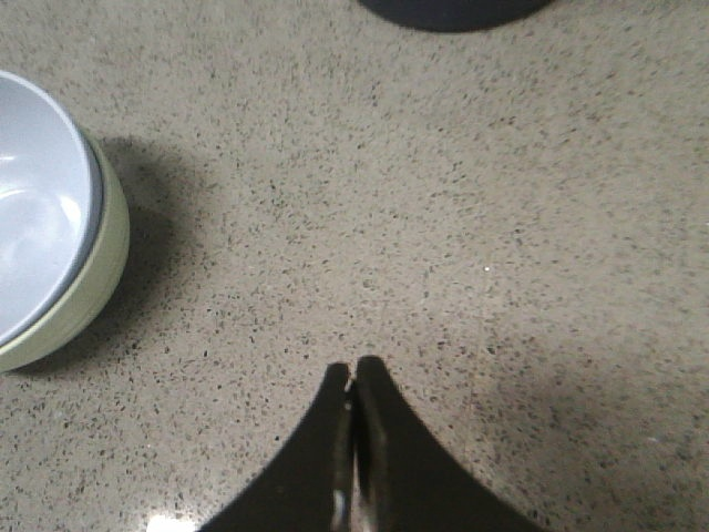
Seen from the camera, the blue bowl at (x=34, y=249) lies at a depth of 11 in.
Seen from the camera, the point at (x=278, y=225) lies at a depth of 11 in.
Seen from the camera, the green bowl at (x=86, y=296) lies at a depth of 9 in.
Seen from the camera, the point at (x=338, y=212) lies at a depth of 11 in.
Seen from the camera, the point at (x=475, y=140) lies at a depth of 11 in.
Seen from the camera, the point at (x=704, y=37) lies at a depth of 11 in.
